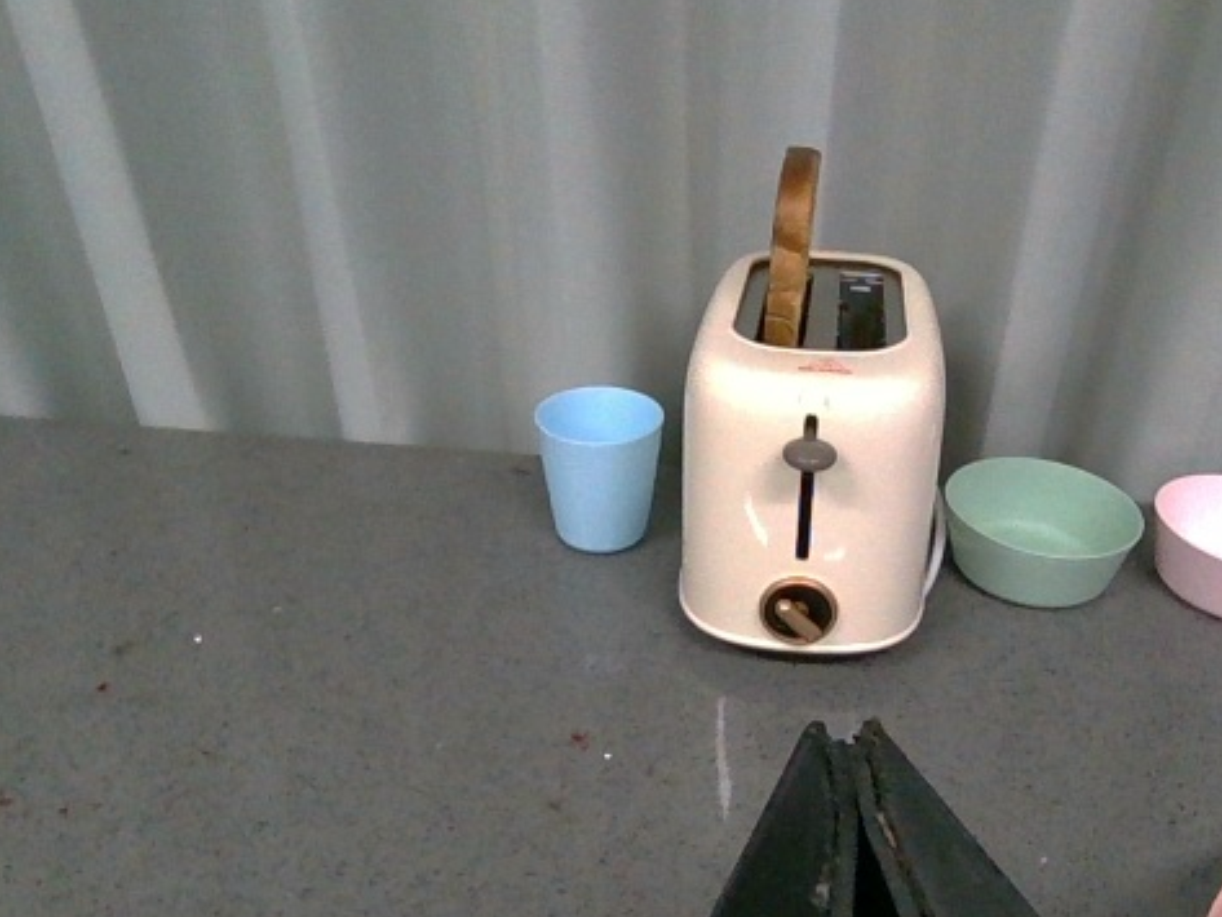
Input: To put the toaster at [815, 437] dead centre, is aiming the camera a bit more to the right the correct fix?
Output: Yes
Input: To centre the toaster at [815, 437] in a zoomed-in view, which direction should the image itself be dragged, right or left?
Output: Left
